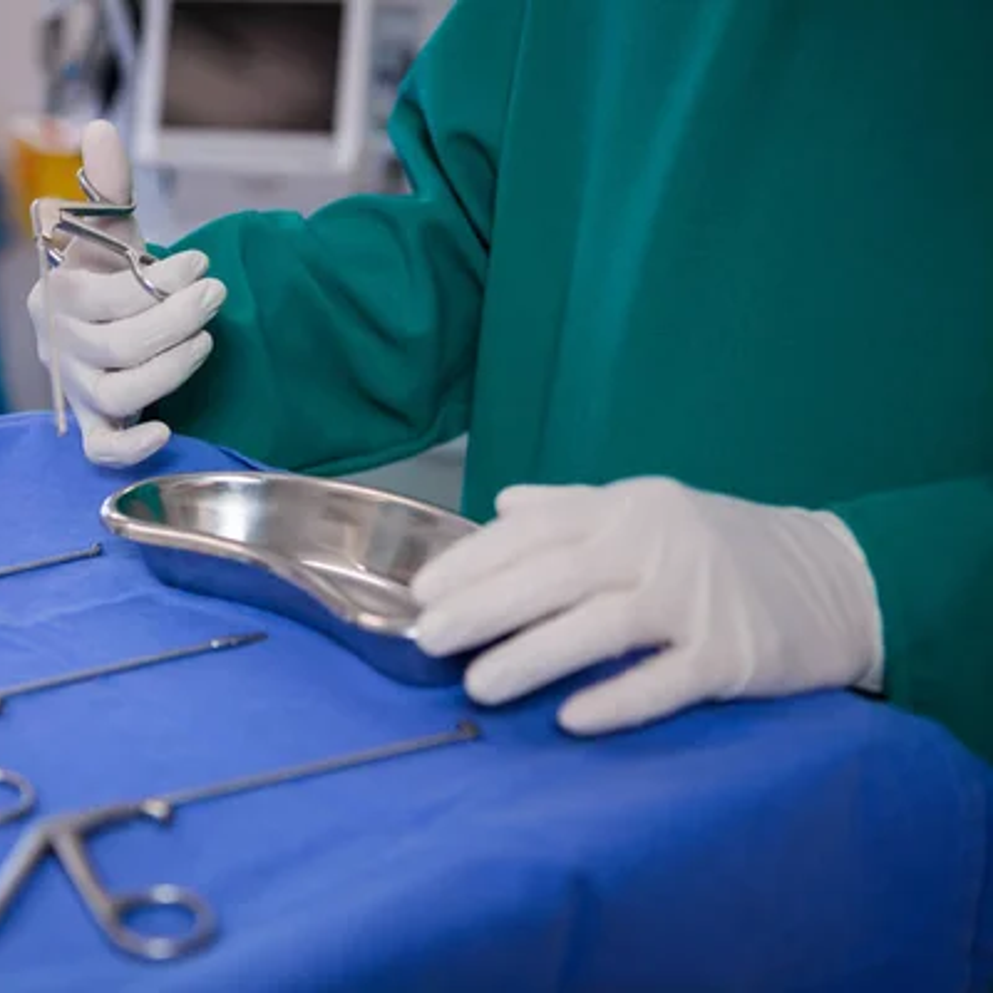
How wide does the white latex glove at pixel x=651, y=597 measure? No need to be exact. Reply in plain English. 8 centimetres
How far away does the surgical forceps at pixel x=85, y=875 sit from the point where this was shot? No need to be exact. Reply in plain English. It's about 69 centimetres away.
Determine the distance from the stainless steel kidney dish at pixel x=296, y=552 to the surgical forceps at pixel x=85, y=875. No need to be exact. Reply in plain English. About 27 centimetres.
